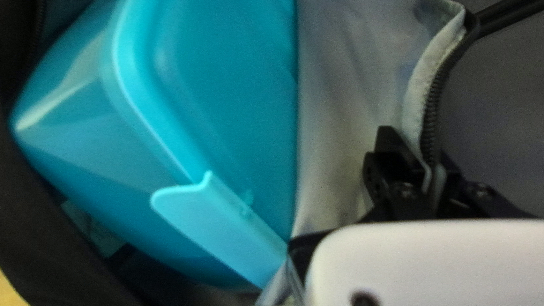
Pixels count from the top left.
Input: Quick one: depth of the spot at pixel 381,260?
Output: approx. 72 mm
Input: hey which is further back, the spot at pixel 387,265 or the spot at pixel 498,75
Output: the spot at pixel 498,75
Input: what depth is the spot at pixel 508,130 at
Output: approx. 583 mm
